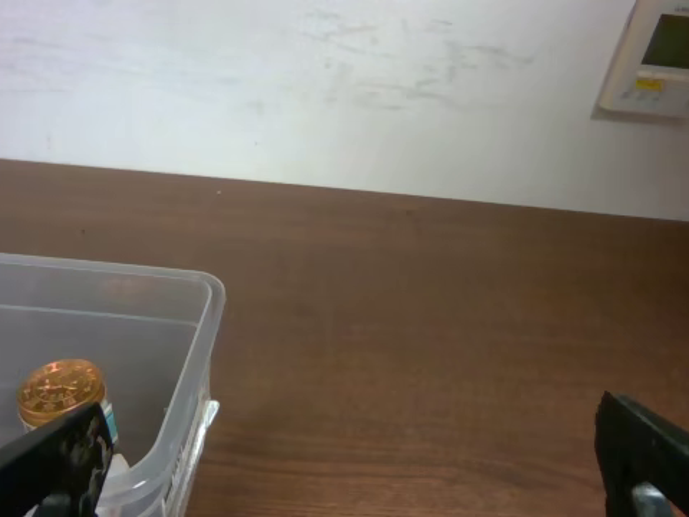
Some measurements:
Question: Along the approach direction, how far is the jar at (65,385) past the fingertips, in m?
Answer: Estimated 0.116 m.

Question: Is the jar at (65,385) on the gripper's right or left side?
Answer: My answer: left.

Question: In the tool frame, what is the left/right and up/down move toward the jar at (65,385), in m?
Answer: The gripper should go 0.138 m left and 0.088 m down.

